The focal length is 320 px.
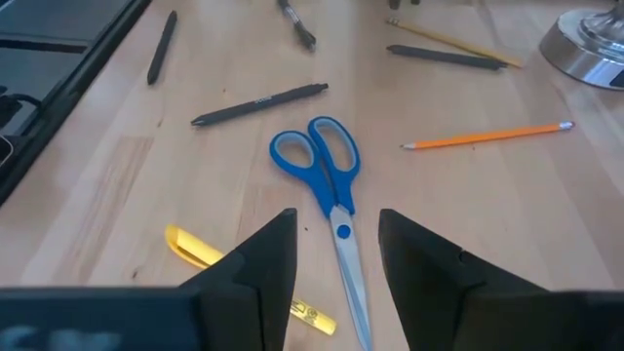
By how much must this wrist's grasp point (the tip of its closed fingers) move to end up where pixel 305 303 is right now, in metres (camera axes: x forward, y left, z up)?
(0.096, 0.015, -0.065)

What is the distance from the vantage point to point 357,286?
218mm

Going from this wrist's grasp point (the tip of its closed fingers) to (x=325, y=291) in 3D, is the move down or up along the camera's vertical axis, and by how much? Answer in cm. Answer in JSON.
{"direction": "down", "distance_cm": 6.1}

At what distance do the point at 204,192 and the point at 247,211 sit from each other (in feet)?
0.131

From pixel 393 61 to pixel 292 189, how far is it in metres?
0.217

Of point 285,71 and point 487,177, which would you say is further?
point 285,71

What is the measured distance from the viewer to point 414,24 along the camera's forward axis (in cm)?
42.9

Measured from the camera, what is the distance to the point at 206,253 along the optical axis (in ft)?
0.713

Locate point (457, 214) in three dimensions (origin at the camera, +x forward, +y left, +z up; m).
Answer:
(0.259, -0.120, -0.033)

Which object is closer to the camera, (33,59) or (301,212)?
(301,212)

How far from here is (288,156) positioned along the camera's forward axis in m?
0.283

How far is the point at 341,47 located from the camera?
38.9 centimetres

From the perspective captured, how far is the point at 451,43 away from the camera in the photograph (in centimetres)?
40.6

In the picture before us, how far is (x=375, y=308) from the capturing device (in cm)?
21.3

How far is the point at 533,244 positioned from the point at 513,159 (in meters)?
0.088

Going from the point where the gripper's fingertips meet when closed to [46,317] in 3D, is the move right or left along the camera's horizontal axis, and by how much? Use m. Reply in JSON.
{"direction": "left", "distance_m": 0.039}

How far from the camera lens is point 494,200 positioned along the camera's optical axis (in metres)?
0.270

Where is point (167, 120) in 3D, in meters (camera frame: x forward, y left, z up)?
(0.302, 0.139, 0.053)

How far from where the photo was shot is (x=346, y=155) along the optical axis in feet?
0.945

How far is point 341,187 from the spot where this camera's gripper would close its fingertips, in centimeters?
15.1

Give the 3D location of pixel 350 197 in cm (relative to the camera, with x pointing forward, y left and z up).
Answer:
(25.6, -3.1, -1.8)

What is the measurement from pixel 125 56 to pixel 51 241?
22.8cm

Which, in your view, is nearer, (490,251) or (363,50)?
(490,251)

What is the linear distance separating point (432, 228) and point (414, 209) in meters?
0.021

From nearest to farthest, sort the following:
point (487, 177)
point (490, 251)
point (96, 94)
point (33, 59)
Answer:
point (490, 251) < point (487, 177) < point (96, 94) < point (33, 59)

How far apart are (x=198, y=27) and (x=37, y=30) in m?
1.974

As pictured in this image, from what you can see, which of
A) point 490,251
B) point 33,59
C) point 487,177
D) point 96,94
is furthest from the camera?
point 33,59
